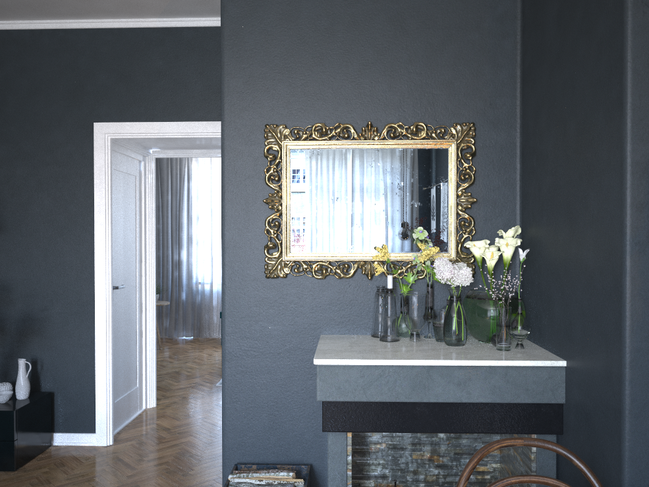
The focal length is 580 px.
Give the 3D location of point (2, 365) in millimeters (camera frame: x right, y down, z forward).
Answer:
(-2305, 872, 4175)

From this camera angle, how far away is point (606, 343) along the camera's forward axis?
76.2 inches

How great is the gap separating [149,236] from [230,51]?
2513 mm

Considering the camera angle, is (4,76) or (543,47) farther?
(4,76)

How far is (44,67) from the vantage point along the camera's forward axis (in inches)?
164

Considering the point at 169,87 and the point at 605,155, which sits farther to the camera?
the point at 169,87

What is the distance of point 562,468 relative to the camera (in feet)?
7.65

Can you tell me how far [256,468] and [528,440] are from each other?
68.0 inches

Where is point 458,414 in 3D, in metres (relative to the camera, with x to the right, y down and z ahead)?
(0.54, 0.68, 2.34)

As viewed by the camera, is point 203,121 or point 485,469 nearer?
point 485,469

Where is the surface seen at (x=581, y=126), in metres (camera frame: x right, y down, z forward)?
(0.94, -0.43, 2.15)

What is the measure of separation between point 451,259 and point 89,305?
8.68 feet

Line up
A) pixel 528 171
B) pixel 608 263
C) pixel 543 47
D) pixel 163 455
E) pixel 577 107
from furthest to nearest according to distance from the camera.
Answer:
pixel 163 455
pixel 528 171
pixel 543 47
pixel 577 107
pixel 608 263

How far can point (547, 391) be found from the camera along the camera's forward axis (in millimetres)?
2305

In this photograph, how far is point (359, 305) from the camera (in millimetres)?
2937

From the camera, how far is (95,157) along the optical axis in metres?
4.11

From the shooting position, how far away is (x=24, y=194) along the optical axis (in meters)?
4.17

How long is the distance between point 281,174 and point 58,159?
2.09 meters

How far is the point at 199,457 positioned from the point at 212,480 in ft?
1.35

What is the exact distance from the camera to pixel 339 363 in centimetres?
233

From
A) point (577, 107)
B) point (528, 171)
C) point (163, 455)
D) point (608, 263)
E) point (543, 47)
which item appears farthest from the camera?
point (163, 455)

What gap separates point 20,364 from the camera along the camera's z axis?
12.8 feet

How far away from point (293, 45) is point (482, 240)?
4.42 feet
